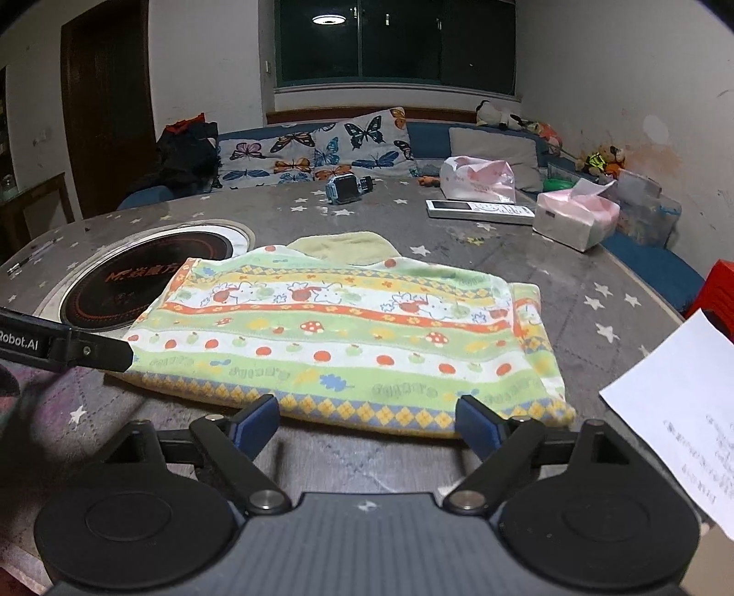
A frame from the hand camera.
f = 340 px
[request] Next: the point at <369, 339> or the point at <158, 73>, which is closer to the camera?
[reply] The point at <369, 339> is closer.
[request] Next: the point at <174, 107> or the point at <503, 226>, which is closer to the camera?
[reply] The point at <503, 226> is closer.
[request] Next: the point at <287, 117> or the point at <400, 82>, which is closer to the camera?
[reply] The point at <287, 117> is closer.
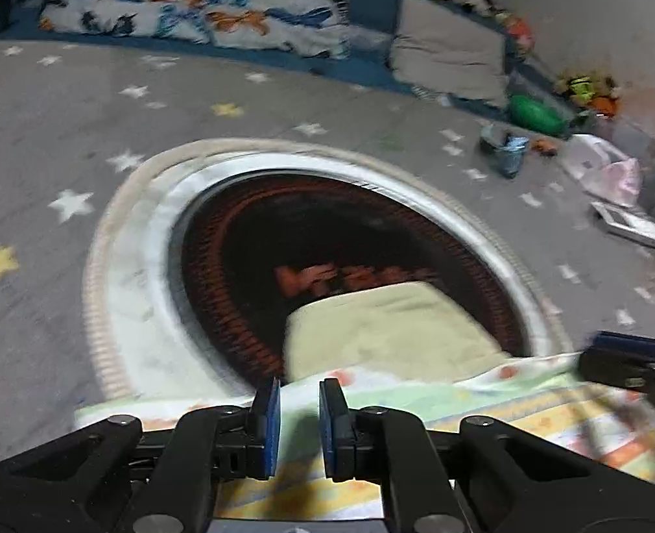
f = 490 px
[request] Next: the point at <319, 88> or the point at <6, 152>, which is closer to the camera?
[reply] The point at <6, 152> is closer.
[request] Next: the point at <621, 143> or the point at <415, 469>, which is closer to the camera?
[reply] The point at <415, 469> is closer.
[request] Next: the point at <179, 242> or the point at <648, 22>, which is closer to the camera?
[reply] The point at <179, 242> is closer.
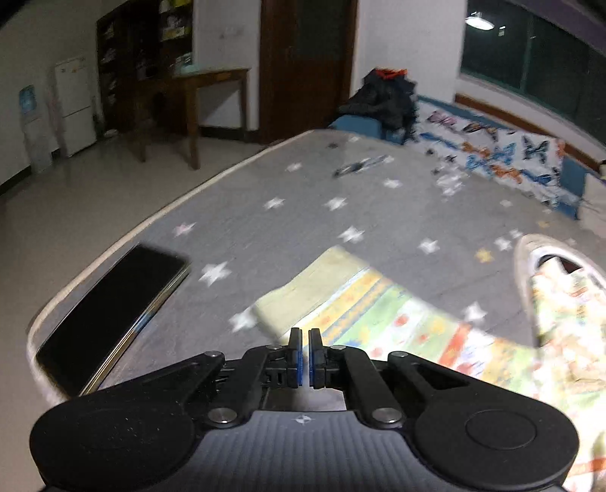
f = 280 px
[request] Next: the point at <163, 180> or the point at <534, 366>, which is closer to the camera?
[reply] The point at <534, 366> is closer.
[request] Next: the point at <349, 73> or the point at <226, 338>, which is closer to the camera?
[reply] The point at <226, 338> is closer.
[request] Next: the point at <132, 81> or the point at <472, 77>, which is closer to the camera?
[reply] The point at <472, 77> is closer.
